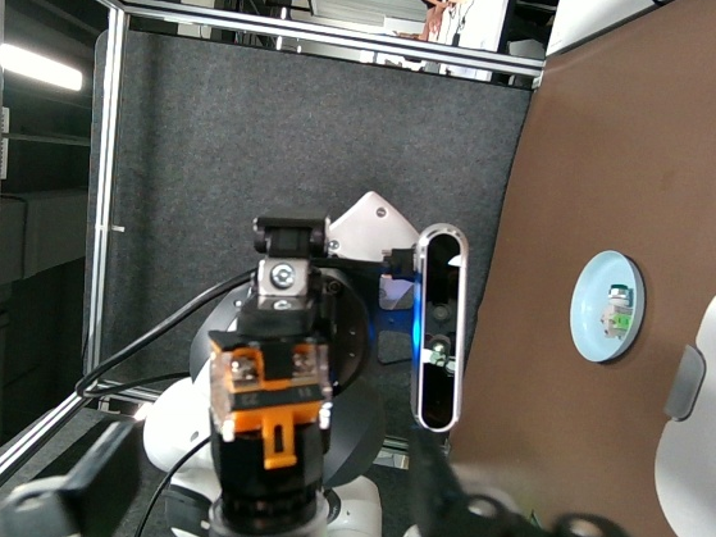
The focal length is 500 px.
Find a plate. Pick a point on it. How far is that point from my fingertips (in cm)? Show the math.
Where the fingertips would meet: pixel (276, 440), depth ≈ 16.4 cm
Plate: pixel (609, 292), depth ≈ 78.4 cm
Ahead = object depth - fingertip depth = 78.4 - 16.4 = 62.0 cm
Right of the fingertips ≈ 48.9 cm
Down from the fingertips ≈ -0.7 cm
Straight-line distance = √(ahead² + right² + down²) = √(62.0² + 48.9² + (-0.7)²) = 79.0 cm
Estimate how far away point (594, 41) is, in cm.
104.4
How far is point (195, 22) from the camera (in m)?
1.36
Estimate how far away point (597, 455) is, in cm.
77.9
